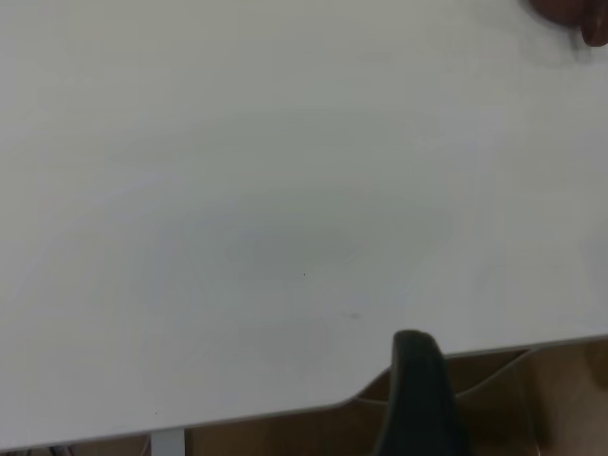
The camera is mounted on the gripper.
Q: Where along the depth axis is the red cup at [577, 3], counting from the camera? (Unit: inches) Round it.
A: The camera is 20 in from the red cup at [577, 3].
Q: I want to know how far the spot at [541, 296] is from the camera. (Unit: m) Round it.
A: It's 0.45 m away.
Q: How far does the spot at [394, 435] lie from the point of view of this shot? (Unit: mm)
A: Approximately 95 mm.
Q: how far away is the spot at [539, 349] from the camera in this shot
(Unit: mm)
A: About 441 mm from the camera.
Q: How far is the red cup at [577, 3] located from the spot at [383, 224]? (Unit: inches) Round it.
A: roughly 9 in
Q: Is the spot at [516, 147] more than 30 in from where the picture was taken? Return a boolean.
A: false
